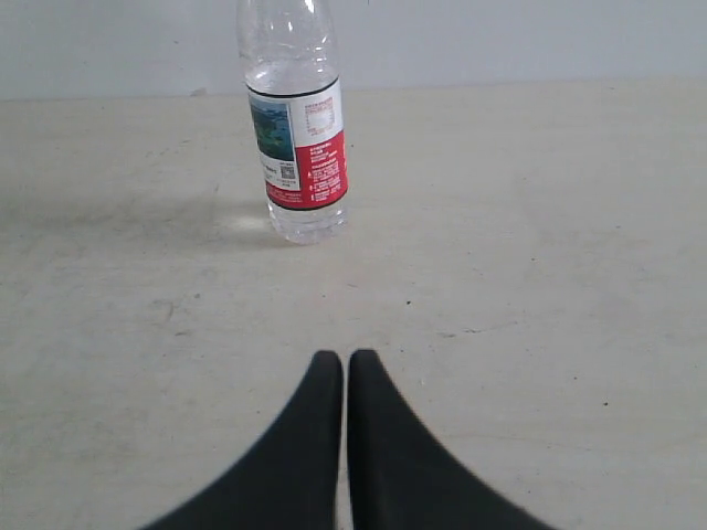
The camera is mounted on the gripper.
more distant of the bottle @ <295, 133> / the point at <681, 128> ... The point at <681, 128>
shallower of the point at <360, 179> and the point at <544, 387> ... The point at <544, 387>
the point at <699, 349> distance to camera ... 32.0 cm
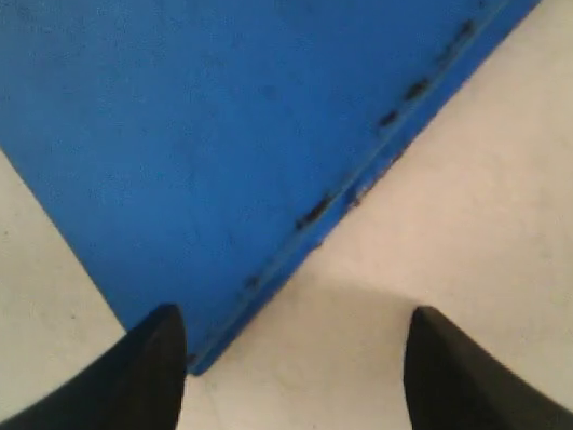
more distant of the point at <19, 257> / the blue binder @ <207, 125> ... The point at <19, 257>
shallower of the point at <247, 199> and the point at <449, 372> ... The point at <449, 372>
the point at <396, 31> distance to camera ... 10.3 cm
